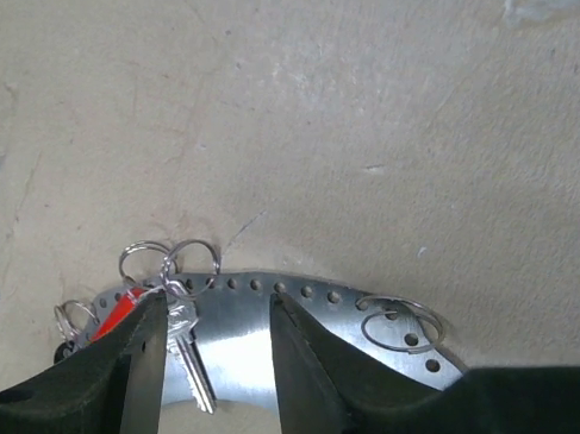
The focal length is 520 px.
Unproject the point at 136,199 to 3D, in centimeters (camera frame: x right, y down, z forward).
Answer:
(-6.3, -0.7, 20.5)

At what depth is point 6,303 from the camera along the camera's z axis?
256 mm

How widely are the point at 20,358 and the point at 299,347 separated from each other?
0.720 feet

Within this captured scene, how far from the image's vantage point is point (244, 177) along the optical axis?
7.17 inches

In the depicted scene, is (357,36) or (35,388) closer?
(35,388)

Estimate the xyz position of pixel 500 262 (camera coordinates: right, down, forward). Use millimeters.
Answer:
(58, 13, 154)

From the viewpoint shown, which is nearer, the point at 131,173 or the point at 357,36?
the point at 357,36

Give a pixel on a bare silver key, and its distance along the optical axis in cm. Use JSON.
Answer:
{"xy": [188, 360], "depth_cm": 20.5}

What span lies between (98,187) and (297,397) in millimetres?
146

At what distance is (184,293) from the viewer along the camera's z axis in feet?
0.67

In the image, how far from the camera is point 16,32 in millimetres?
216

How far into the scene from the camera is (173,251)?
0.20 metres

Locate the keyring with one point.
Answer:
(403, 327)

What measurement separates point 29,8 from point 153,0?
69mm

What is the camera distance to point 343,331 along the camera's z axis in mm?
178

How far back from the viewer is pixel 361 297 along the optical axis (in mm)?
172

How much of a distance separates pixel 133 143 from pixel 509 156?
5.22 inches

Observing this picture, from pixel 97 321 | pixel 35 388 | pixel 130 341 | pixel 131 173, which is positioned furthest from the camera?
pixel 97 321

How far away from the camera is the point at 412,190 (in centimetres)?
15.9
